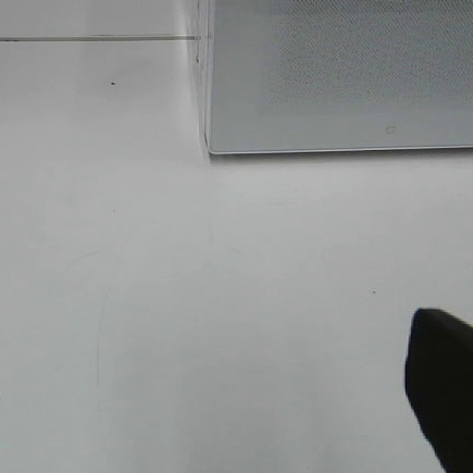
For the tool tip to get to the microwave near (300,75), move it 9.4 centimetres right, 3.7 centimetres up and 39.3 centimetres forward.
